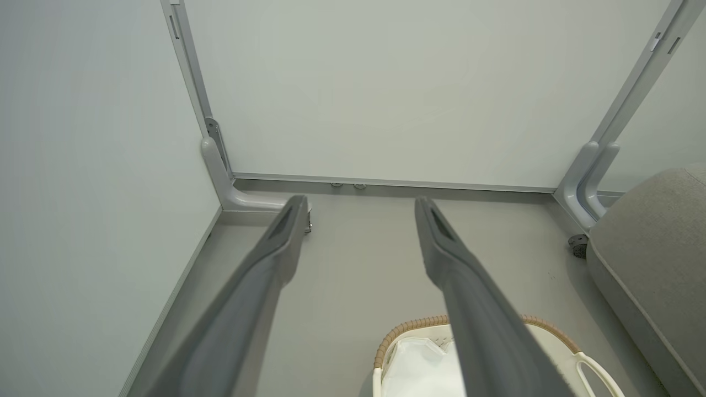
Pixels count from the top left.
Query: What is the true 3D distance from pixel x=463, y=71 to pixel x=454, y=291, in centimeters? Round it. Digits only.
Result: 60
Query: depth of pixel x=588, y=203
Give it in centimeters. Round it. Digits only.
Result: 73
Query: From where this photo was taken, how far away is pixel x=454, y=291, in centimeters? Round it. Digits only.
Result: 7
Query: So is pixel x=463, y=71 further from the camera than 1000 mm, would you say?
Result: no
